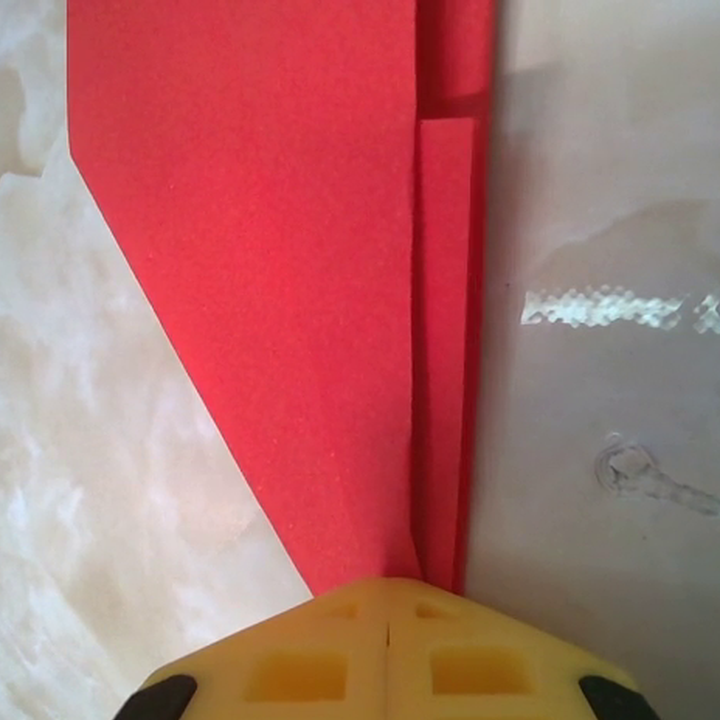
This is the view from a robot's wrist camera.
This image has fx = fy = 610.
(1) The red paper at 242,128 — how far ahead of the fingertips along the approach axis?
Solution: Still 1.4in.
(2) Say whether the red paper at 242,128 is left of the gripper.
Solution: yes
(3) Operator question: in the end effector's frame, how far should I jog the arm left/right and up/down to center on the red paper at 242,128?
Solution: You'd move 0.9in to the left and 2.6in up.
